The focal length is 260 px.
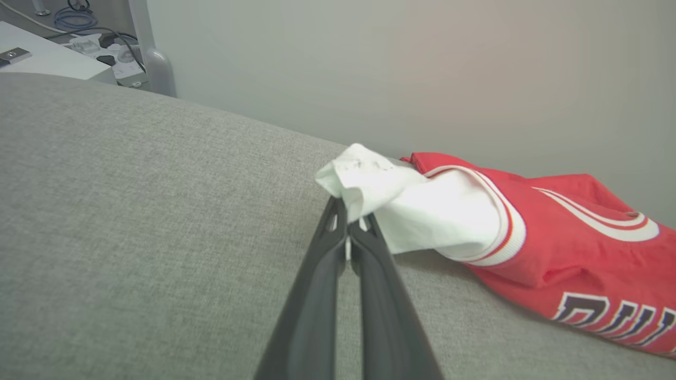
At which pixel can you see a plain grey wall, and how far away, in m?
(422, 62), 0.351 m

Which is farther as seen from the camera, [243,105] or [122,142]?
[243,105]

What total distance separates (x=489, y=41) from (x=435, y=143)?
6.59 inches

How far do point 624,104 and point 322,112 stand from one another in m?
0.444

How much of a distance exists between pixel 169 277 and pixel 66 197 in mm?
69

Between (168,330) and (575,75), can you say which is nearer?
(168,330)

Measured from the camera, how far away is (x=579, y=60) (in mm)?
318

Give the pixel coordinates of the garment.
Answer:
(575, 253)

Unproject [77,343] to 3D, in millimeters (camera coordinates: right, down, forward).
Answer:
(-95, 60, 88)

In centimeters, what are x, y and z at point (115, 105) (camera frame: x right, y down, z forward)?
(-15.4, -5.3, 17.5)

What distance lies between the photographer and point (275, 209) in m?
0.152

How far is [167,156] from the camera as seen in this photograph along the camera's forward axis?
0.509 ft

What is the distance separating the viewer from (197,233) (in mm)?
128

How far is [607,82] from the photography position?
0.331 metres

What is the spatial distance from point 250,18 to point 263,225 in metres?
0.324

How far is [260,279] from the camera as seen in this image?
12.3 cm

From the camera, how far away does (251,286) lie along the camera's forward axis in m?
0.120

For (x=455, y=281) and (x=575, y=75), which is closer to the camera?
(x=455, y=281)

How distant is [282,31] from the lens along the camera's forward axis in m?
0.348
